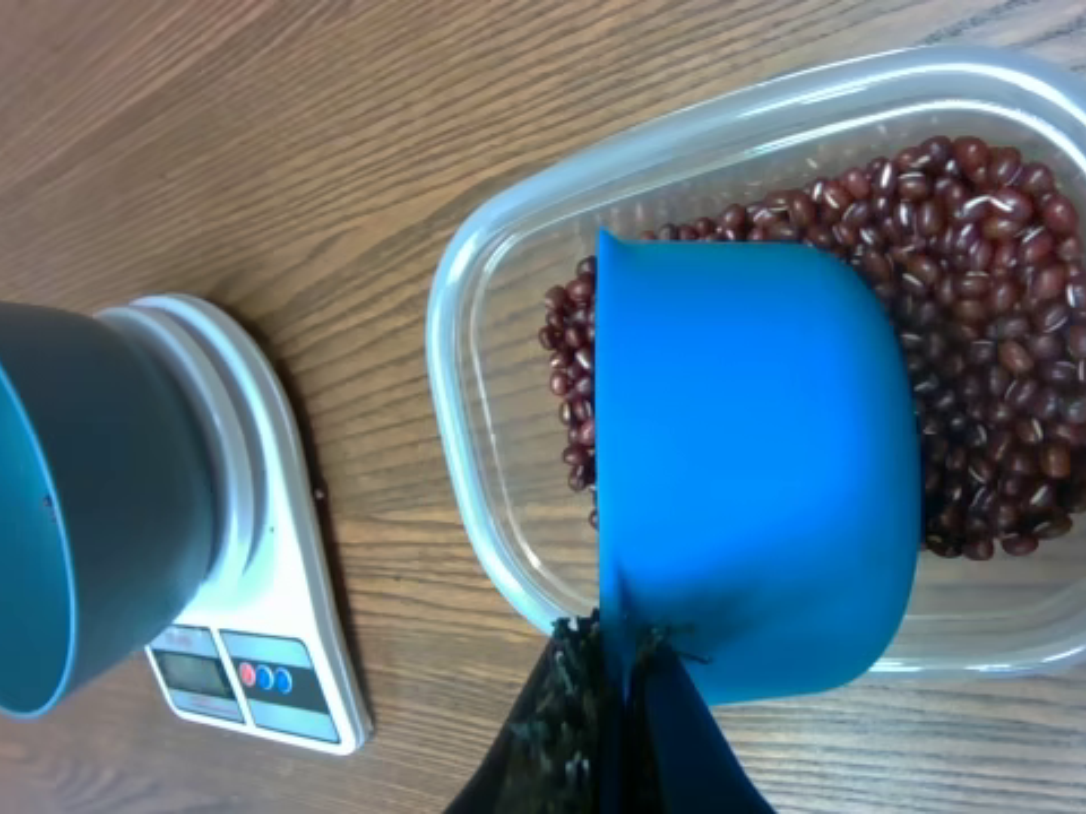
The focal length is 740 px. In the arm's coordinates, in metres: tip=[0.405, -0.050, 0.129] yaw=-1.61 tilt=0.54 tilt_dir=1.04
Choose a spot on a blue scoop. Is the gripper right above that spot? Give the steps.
Blue scoop: at (759, 498)
Going straight down, the gripper lands at: (670, 630)
Error right in the image ≈ 0.009 m
Error up in the image ≈ 0.018 m
Image right, in the arm's axes = (cos(yaw), sin(yaw)) = (cos(-1.61), sin(-1.61)) = (-0.039, -0.999)
Image up, in the arm's axes = (-sin(yaw), cos(yaw)) = (0.999, -0.039)
Move = error right × image right + error up × image up = 0.009 × (-0.039, -0.999) + 0.018 × (0.999, -0.039) = (0.018, -0.010) m
Target = tip + move = (0.405, -0.050) + (0.018, -0.010) = (0.423, -0.060) m
Distance to move = √(0.018² + (-0.010)²) = 0.021 m
Lined up (within 0.02 m)? 0.021 ≥ 0.02, so no
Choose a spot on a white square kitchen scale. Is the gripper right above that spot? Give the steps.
White square kitchen scale: at (252, 654)
Going straight down, the gripper lands at: (670, 630)
Error right in the image ≈ -0.269 m
Error up in the image ≈ -0.133 m
Image right, in the arm's axes = (cos(yaw), sin(yaw)) = (cos(-1.61), sin(-1.61)) = (-0.039, -0.999)
Image up, in the arm's axes = (-sin(yaw), cos(yaw)) = (0.999, -0.039)
Move = error right × image right + error up × image up = -0.269 × (-0.039, -0.999) + (-0.133) × (0.999, -0.039) = (-0.122, 0.274) m
Target = tip + move = (0.405, -0.050) + (-0.122, 0.274) = (0.283, 0.224) m
Distance to move = √((-0.122)² + 0.274²) = 0.300 m
Lined up (within 0.02 m)? 0.300 ≥ 0.02, so no
